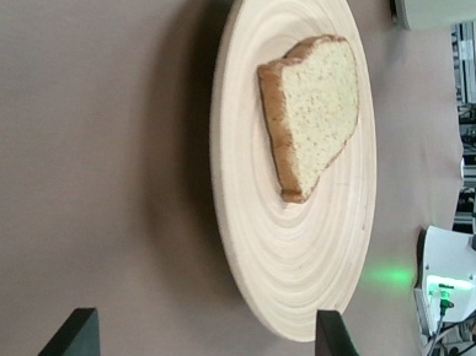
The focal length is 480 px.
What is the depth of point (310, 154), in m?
0.391
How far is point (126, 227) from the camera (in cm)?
26.2
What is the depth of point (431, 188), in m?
1.054
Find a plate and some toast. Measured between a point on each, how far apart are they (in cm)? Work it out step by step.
Plate: pixel (295, 258), depth ≈ 39.5 cm
Toast: pixel (314, 112), depth ≈ 39.4 cm
Offset in the image plane ≈ 12.2 cm
Depth offset = 39.5 - 39.4 = 0.1 cm
Straight-line distance = √(offset in the image plane² + depth offset²) = √(12.2² + 0.1²) = 12.2 cm
